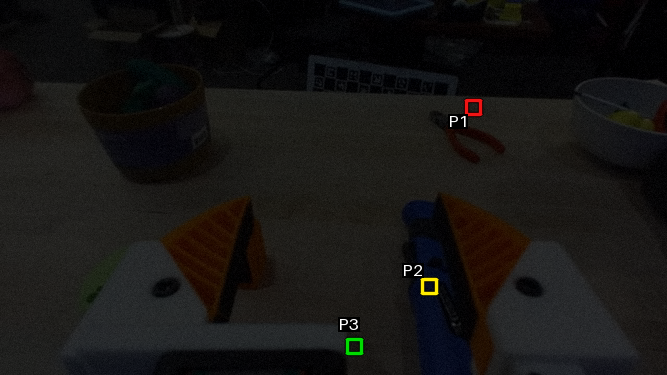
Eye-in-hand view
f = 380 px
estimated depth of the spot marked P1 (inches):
23.9
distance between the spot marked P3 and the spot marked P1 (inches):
17.5
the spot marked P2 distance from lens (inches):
11.5
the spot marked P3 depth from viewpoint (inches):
11.7
